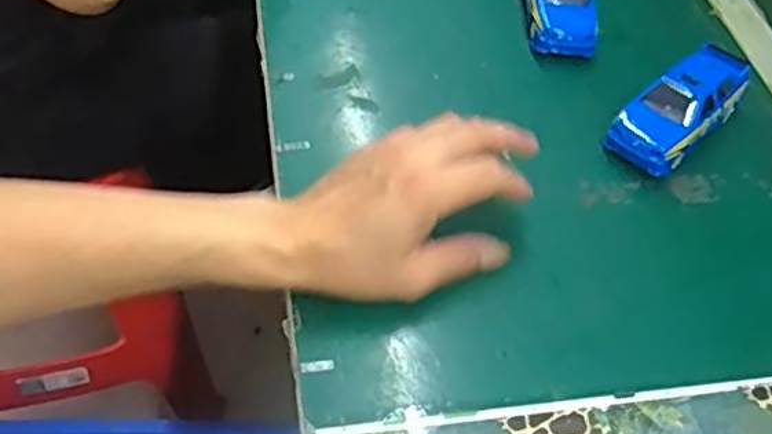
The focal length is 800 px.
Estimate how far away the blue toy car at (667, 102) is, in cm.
57.1
